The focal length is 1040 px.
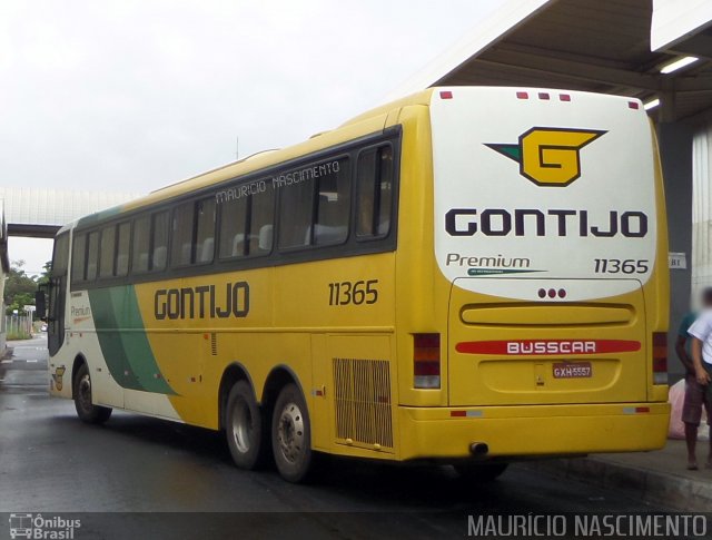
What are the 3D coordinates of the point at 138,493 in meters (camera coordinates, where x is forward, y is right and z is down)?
(9.75, -2.04, 2.10)

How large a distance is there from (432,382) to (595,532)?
173 cm

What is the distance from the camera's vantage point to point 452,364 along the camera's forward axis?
26.8ft

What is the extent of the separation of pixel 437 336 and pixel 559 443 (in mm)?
1327

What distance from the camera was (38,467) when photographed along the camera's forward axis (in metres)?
11.5

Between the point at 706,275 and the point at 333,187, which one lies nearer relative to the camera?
the point at 333,187

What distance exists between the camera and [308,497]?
9.56 metres

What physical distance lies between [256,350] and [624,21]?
6.47 m

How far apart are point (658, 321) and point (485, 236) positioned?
1.77 metres

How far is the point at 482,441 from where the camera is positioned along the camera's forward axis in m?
8.18

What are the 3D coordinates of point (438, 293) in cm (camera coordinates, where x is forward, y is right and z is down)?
(816, 65, 18)

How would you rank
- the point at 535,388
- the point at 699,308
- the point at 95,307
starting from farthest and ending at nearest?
the point at 95,307 > the point at 699,308 > the point at 535,388

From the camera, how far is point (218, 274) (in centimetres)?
1199

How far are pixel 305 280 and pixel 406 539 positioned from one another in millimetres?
3014

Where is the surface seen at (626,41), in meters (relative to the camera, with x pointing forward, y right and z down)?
(14.14, 3.69, -3.10)

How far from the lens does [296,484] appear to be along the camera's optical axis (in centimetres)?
1022

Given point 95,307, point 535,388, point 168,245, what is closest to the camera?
point 535,388

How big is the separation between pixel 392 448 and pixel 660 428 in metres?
2.29

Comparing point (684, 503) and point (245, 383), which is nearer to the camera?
point (684, 503)

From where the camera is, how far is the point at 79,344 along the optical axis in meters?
17.0

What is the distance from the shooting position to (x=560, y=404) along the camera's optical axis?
8391 mm

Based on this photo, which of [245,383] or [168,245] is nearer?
[245,383]

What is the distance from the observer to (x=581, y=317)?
852 cm
